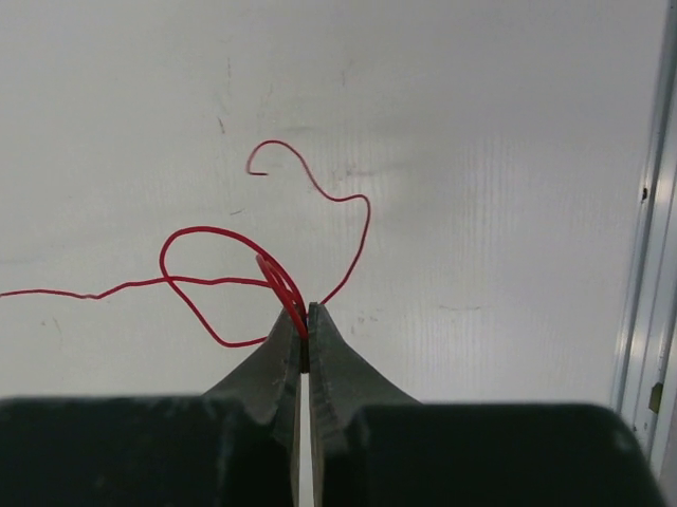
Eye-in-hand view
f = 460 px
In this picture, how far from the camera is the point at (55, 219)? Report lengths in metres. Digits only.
0.402
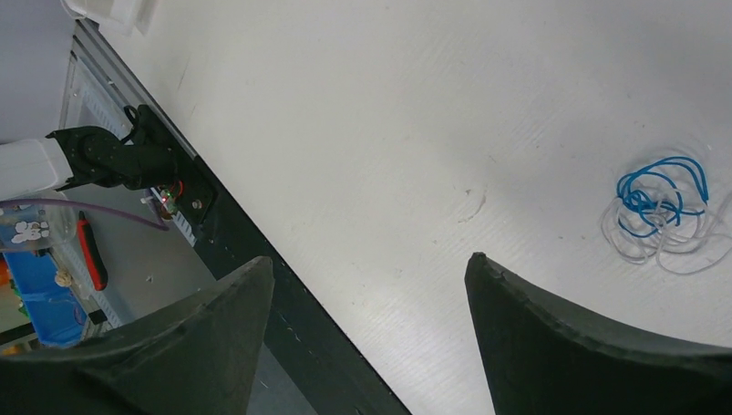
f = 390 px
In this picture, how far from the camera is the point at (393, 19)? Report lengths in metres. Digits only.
0.363
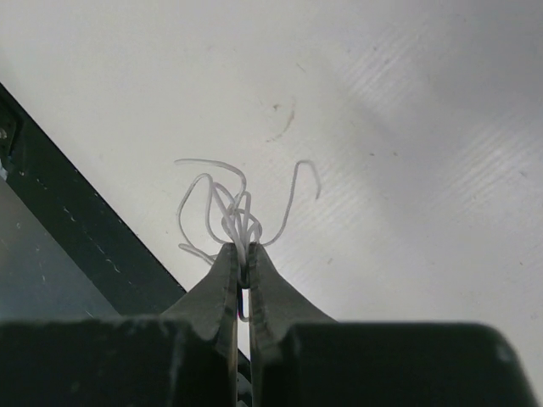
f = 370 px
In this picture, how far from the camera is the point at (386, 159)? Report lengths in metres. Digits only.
0.282
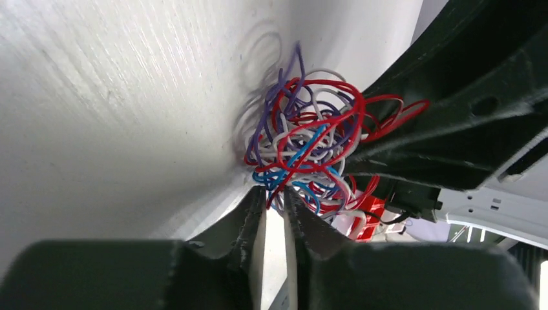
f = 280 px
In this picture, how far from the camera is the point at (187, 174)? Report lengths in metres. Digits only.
0.112
